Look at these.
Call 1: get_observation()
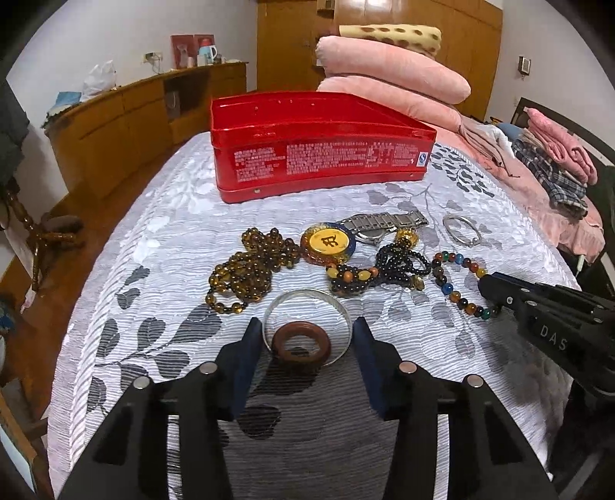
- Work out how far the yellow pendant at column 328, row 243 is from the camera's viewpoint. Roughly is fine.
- 6 inches
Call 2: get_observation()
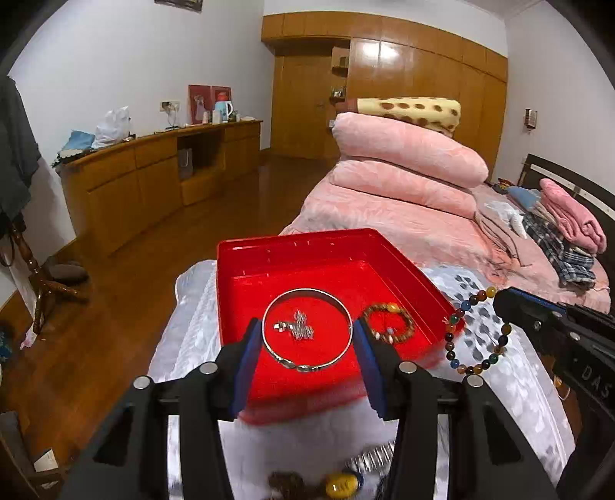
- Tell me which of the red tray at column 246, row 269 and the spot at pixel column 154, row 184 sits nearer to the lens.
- The red tray at column 246, row 269
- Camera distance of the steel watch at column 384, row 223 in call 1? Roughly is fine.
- 7 inches
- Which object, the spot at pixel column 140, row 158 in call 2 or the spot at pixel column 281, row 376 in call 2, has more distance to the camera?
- The spot at pixel column 140, row 158 in call 2
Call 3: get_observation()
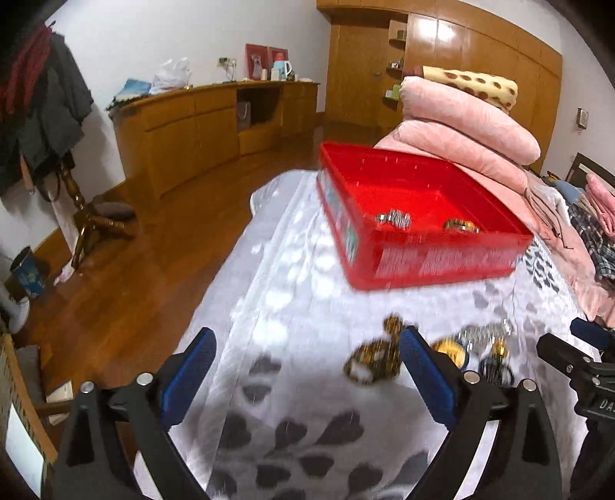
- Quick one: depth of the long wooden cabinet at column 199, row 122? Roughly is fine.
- 47 inches
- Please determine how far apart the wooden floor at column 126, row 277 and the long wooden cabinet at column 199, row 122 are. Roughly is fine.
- 40 inches
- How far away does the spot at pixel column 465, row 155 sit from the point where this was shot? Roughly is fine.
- 28 inches
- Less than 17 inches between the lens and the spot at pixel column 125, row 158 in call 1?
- No
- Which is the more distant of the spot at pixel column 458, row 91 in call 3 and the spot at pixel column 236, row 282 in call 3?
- The spot at pixel column 458, row 91 in call 3
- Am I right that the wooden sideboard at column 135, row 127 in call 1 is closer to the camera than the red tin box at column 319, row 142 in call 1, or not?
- No
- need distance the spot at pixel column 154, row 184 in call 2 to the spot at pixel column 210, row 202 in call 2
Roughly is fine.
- 22 inches
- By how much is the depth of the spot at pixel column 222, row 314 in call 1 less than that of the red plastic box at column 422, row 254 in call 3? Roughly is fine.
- 2 inches
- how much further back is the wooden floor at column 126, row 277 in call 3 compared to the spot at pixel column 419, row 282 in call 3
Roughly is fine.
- 24 inches
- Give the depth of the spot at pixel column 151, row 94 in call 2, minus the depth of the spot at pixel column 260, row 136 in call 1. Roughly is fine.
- 43 inches
